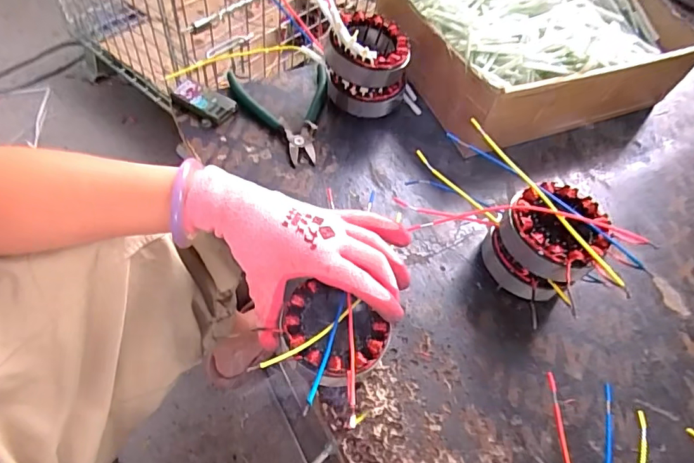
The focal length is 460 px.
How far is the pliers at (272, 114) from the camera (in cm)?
51.5
